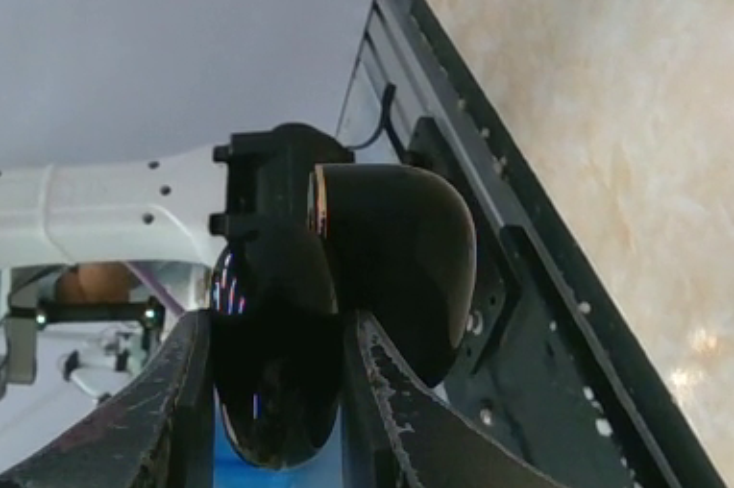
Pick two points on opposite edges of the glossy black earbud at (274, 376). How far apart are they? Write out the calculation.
Actual size ~ 3.9 cm
Edges: (274, 225), (274, 467)
Size in pixels = 467 - 225 = 242 px
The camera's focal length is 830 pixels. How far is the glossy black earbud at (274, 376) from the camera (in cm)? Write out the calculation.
Distance = focal length * actual size / size in pixels = 830 * 3.9 / 242 = 13.4 cm
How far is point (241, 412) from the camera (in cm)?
13.2
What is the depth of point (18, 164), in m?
0.826
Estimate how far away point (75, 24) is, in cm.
74.7
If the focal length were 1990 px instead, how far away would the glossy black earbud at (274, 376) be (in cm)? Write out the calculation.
Distance = focal length * actual size / size in pixels = 1990 * 3.9 / 242 = 32.1 cm
